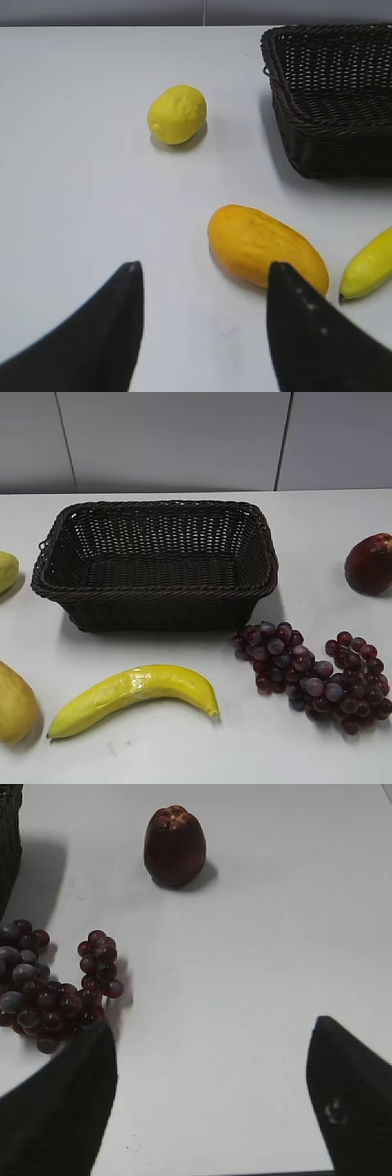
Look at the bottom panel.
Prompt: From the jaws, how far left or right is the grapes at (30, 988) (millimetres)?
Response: 142 millimetres to the left or so.

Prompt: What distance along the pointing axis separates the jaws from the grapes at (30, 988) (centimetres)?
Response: About 19.3 centimetres.

